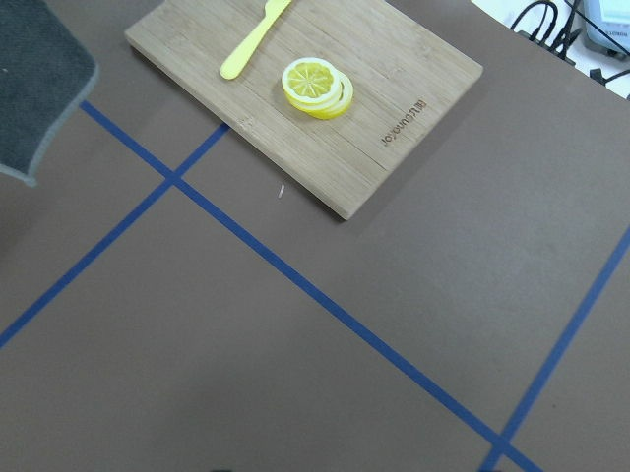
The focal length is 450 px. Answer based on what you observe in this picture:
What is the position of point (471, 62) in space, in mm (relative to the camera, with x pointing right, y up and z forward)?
(173, 192, 508)

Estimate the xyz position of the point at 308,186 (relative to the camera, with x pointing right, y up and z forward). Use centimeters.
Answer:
(-0.8, 4.8, 45.5)

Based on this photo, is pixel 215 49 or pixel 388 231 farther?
pixel 215 49

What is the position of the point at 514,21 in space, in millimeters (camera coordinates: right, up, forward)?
(293, 316, 672)

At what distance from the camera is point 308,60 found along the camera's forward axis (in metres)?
0.478

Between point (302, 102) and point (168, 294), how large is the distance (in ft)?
0.750

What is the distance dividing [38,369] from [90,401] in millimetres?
56

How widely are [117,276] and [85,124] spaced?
176 millimetres

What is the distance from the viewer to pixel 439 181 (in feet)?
1.546

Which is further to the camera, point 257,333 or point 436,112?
point 436,112

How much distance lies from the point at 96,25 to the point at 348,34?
29.3 centimetres

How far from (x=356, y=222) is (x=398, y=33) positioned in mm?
233

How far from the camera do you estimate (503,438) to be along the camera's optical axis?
1.279 feet

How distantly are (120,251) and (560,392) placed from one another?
42.4 cm

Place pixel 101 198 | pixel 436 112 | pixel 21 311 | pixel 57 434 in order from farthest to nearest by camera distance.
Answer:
pixel 436 112, pixel 101 198, pixel 21 311, pixel 57 434

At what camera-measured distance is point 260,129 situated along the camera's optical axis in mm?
469

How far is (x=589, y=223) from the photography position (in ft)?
1.510

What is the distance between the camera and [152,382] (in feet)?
1.299

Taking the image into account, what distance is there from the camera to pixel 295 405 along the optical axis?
1.289ft

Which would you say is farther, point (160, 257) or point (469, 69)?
point (469, 69)

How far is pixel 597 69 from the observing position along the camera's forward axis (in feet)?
1.983

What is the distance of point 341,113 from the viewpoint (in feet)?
1.552

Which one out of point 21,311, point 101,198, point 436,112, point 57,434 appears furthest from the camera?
point 436,112
